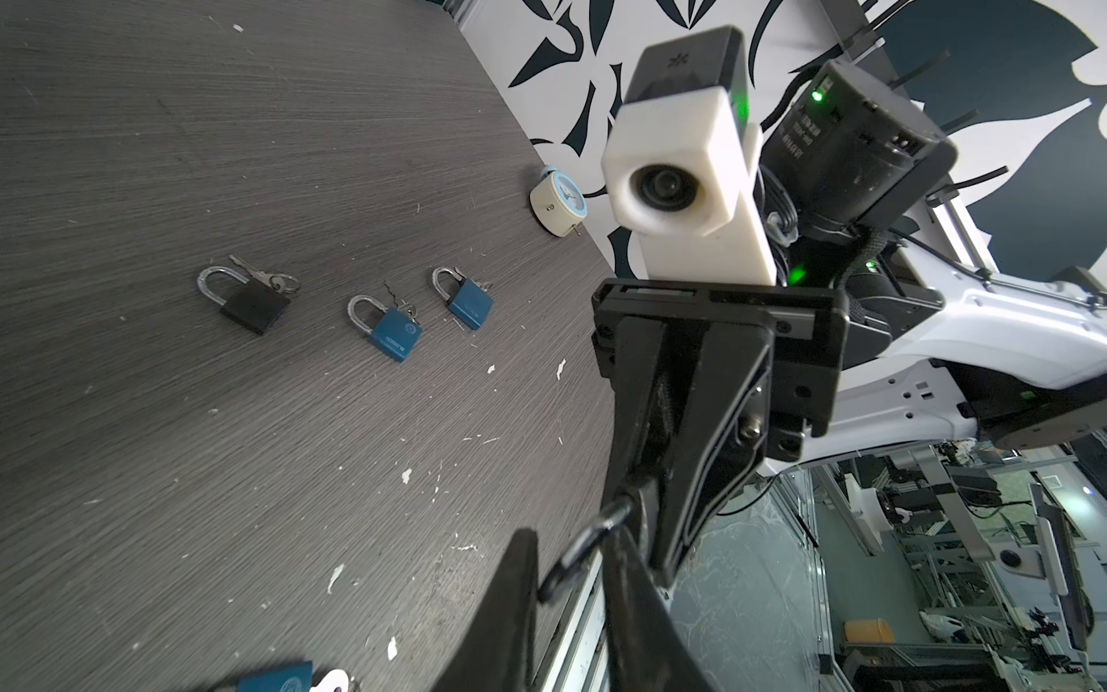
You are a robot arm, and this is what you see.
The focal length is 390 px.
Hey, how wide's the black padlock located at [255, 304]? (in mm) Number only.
30
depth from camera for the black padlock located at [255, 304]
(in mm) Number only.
278
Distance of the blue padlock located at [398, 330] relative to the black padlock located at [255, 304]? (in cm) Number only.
10.1
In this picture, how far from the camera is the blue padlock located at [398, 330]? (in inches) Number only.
13.6
